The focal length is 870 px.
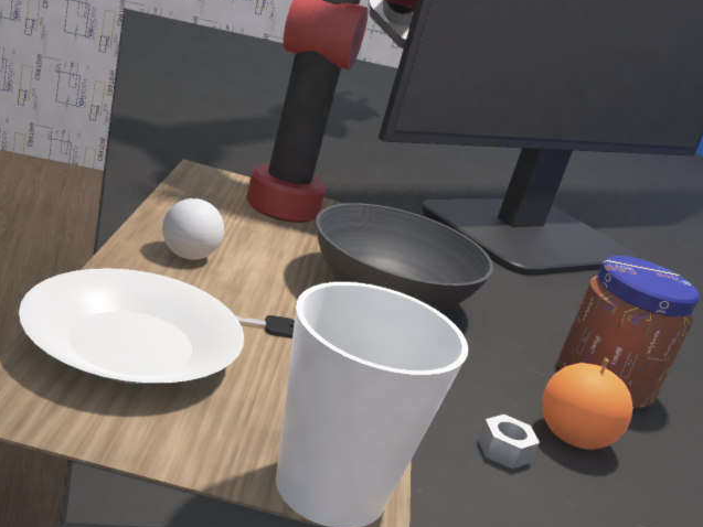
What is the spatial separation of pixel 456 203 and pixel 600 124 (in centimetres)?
18.0

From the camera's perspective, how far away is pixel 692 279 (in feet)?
3.311

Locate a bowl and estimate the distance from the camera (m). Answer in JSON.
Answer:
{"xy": [401, 254], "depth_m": 0.792}

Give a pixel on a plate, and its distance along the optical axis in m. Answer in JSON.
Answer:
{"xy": [131, 325], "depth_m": 0.583}

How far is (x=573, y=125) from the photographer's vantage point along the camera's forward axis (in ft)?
3.079

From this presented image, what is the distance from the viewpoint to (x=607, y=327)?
652 mm

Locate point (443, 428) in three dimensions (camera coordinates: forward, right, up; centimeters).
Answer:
(58.1, 6.1, -11.1)

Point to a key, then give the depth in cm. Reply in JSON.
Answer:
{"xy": [273, 325], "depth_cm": 63.6}

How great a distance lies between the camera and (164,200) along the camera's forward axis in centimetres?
80.9

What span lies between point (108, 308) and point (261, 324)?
0.361ft

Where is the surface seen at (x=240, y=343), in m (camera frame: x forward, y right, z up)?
(0.567, -0.073, -0.053)

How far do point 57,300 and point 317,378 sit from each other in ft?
0.765

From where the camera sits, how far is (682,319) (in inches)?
25.47

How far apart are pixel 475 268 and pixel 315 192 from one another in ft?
0.594

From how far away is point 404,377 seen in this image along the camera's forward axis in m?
0.408

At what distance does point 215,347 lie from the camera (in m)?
0.570

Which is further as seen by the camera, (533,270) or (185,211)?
(533,270)

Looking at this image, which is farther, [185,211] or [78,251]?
[78,251]

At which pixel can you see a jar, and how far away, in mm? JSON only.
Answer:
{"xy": [632, 324], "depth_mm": 641}

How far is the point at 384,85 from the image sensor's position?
1.562 m
